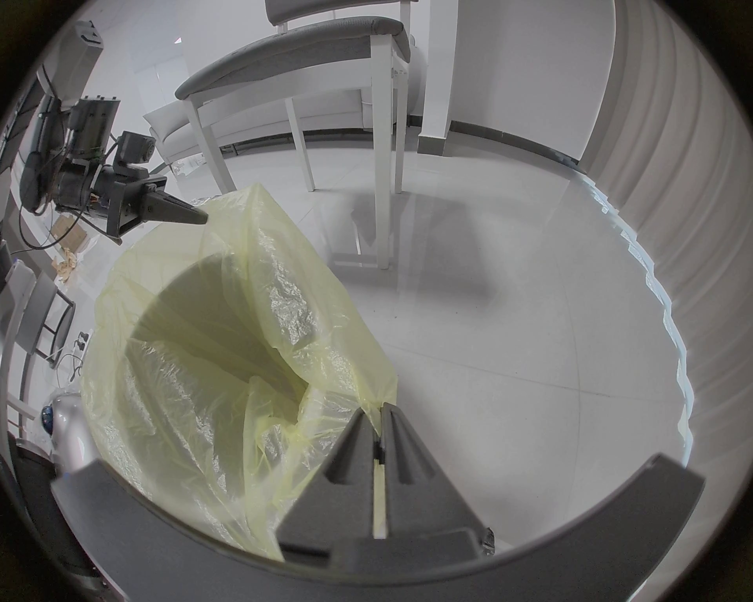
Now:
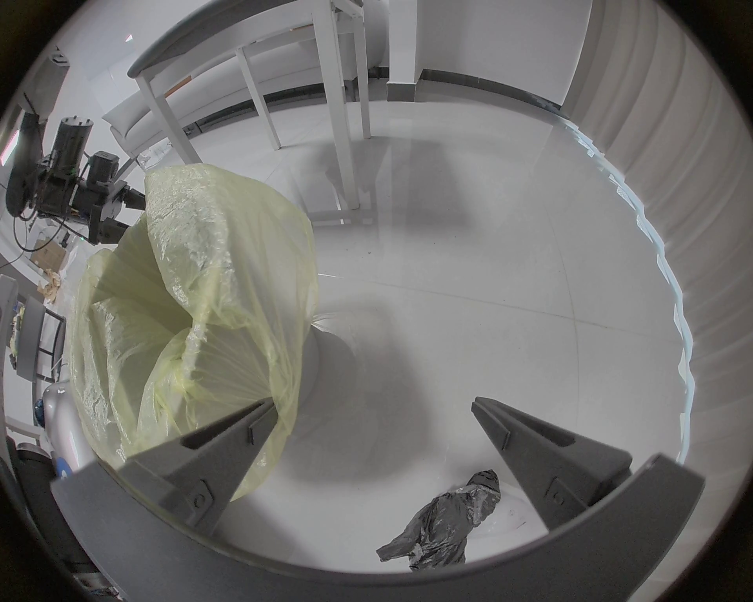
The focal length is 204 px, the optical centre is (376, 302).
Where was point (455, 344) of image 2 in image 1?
[468, 412]
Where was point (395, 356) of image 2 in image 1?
[412, 419]
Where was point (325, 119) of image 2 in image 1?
[359, 167]
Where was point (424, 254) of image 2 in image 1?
[446, 322]
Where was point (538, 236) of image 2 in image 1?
[552, 305]
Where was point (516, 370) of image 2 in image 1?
[521, 437]
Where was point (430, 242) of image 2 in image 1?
[452, 310]
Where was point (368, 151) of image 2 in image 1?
[398, 206]
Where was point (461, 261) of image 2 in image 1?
[480, 331]
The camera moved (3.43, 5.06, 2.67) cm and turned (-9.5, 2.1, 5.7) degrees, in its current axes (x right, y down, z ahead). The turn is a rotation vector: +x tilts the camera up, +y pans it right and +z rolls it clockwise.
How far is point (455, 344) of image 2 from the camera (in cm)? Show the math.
Match in image 1: (468, 412)
Lens distortion: too large to triangulate
Estimated depth ≈ 30.1 cm
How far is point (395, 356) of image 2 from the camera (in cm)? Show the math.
Match in image 1: (412, 419)
Lens distortion: too large to triangulate
Estimated depth ≈ 30.0 cm
